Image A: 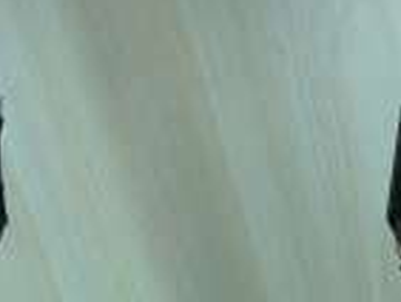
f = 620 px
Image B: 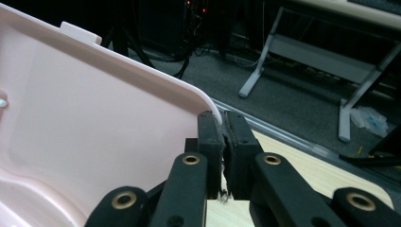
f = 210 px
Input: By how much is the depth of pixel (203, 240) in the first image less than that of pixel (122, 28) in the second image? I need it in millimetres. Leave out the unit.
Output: 1188
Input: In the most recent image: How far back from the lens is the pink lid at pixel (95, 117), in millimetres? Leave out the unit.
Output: 175
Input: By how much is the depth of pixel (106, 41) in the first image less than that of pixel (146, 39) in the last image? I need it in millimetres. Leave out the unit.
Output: 1513
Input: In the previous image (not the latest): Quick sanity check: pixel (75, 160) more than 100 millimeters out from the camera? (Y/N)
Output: Y
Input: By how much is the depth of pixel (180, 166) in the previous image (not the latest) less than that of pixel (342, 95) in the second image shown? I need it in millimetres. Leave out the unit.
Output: 1583
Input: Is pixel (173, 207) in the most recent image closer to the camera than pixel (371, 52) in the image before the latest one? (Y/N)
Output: Y
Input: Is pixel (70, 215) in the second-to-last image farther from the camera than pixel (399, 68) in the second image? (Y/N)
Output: N
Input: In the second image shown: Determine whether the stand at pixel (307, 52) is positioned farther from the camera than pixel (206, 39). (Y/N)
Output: N
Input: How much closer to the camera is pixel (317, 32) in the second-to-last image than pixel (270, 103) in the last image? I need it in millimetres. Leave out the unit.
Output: 1354
